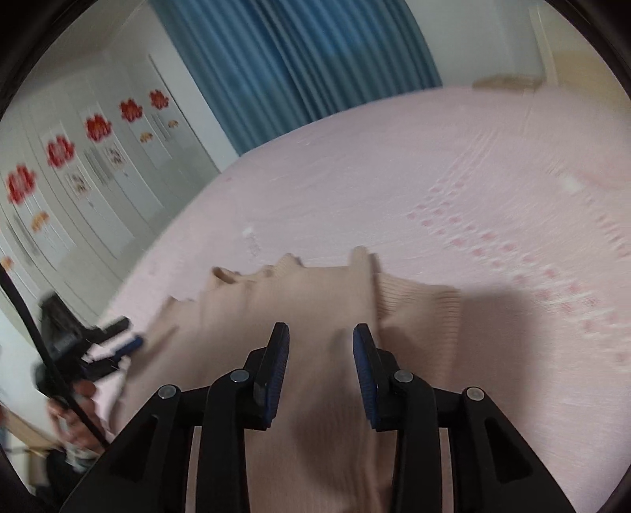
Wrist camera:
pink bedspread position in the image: (454, 178)
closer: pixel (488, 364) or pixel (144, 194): pixel (488, 364)
